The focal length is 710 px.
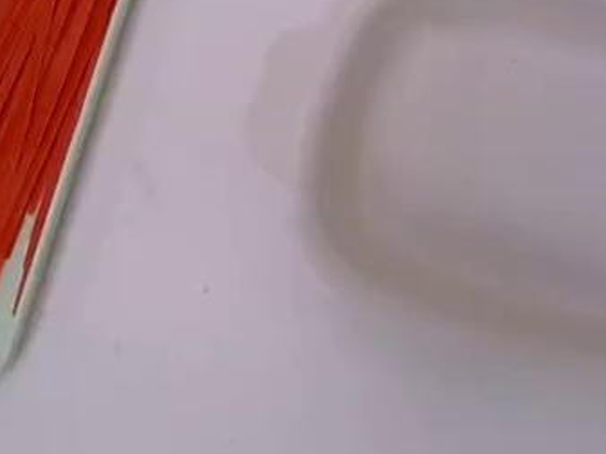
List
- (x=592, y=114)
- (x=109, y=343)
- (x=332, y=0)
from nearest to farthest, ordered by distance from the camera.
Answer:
(x=592, y=114), (x=332, y=0), (x=109, y=343)

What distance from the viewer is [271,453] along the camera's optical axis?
12.72 inches

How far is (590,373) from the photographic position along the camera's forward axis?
29.8 cm

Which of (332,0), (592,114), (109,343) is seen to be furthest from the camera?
(109,343)

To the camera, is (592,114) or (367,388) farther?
(367,388)

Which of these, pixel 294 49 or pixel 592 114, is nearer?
pixel 592 114

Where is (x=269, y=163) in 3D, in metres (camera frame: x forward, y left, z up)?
(0.321, 0.015, 0.029)

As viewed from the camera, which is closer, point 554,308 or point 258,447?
point 554,308

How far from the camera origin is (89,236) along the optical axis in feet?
1.104

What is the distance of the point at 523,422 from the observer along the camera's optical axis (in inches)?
11.96

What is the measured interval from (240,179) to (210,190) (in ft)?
0.050

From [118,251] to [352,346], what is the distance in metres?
0.118

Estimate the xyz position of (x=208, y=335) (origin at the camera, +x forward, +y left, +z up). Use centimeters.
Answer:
(32.7, 4.3, -4.9)

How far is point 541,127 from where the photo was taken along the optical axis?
298 mm

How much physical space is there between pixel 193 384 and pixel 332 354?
6.6cm

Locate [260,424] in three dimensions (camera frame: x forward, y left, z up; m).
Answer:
(0.324, 0.019, -0.088)

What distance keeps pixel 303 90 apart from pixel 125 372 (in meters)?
0.155

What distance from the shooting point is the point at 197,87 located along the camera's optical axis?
0.326 meters

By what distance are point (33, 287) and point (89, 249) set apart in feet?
0.106

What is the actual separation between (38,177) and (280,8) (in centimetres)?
14.1

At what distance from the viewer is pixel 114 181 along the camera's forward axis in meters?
0.334

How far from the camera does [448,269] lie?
306 millimetres

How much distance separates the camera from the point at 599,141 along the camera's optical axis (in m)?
0.294
